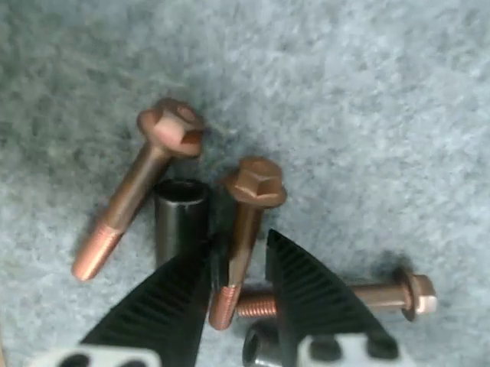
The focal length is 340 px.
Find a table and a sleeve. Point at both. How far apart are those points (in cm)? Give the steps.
Table: at (367, 115), depth ≈ 11.2 cm
Sleeve: at (181, 218), depth ≈ 10.7 cm
Offset across the image ≈ 6.8 cm
Depth offset = 11.2 − 10.7 = 0.5 cm
Total distance = √(offset across the image² + depth offset²) = √(6.8² + 0.5²) = 6.8 cm
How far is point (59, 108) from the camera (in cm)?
10.7
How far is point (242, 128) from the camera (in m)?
0.112
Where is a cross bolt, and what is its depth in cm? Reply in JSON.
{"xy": [380, 296], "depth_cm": 13.2}
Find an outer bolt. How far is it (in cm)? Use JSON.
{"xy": [138, 199], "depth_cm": 11.1}
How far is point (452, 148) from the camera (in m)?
0.119
